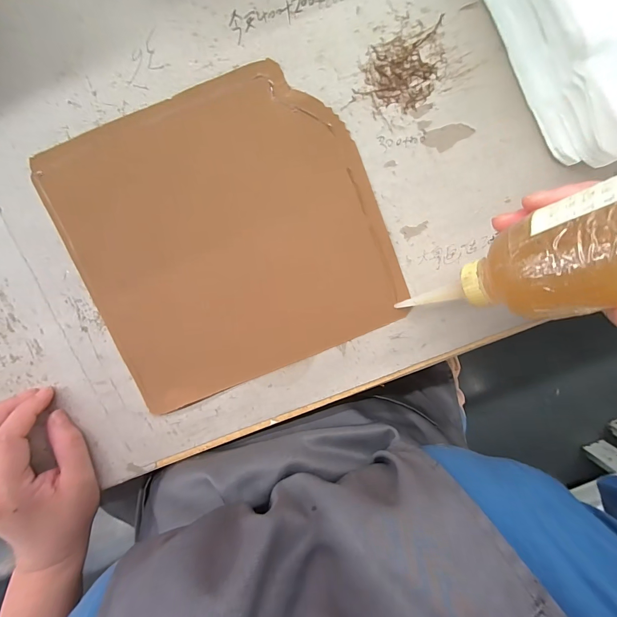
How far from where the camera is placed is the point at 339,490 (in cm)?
19.3

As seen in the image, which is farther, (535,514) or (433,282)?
(433,282)

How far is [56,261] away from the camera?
0.250 metres

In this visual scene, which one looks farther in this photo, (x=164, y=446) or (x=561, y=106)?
(x=164, y=446)

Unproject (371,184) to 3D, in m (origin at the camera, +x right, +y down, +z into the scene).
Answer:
(0.049, -0.095, 0.245)

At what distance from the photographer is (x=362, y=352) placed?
0.869 ft

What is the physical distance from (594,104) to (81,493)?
46.0 centimetres

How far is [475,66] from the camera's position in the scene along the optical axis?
0.232 metres

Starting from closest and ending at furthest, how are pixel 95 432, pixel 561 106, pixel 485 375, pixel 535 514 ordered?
pixel 535 514 → pixel 561 106 → pixel 95 432 → pixel 485 375

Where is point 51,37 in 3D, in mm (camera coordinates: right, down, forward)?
(-183, -194, 224)

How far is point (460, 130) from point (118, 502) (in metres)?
0.518

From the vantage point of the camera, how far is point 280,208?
0.809ft

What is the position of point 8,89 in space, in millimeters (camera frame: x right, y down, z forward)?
(-219, -160, 229)

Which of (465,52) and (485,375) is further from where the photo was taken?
(485,375)

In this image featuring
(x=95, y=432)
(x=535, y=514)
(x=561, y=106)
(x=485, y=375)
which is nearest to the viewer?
(x=535, y=514)

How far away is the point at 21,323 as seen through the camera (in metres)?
0.259

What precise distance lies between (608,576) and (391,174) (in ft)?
0.884

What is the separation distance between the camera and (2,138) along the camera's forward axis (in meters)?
0.236

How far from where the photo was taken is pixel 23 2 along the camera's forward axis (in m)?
0.220

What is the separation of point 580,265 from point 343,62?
208 mm

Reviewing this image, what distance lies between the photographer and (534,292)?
0.163 metres

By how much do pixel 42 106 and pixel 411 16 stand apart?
275 millimetres

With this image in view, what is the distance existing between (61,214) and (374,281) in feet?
0.826
